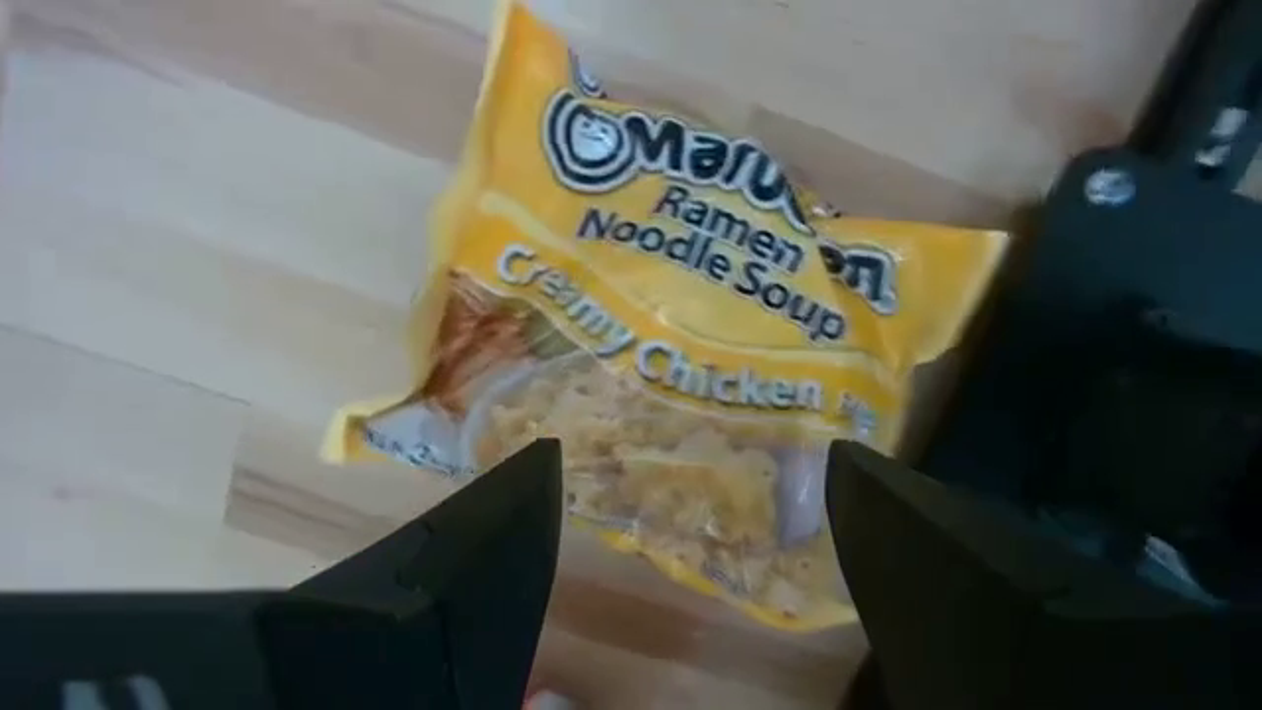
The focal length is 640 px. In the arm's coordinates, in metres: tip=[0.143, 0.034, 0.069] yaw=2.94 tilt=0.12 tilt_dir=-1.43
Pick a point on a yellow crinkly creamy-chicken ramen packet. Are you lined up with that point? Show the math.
Yellow crinkly creamy-chicken ramen packet: pixel (645, 326)
Spot straight below the gripper: (697, 398)
Error right in the image: about -0.012 m
Error up in the image: about 0.017 m
Image right, in the arm's axes = (cos(yaw), sin(yaw)) = (cos(2.94), sin(2.94)) = (-0.980, 0.200)
Image up, in the arm's axes = (-sin(yaw), cos(yaw)) = (-0.200, -0.980)
Move = error right * image right + error up * image up = -0.012 * (-0.980, 0.200) + 0.017 * (-0.200, -0.980) = (0.008, -0.019) m
Goal = tip + move = (0.143, 0.034) + (0.008, -0.019) = (0.151, 0.015) m
Distance to move = sqrt(0.008^2 + (-0.019)^2) = 0.021 m
Lined up (within 0.02 m)? 0.021 >= 0.02, so no
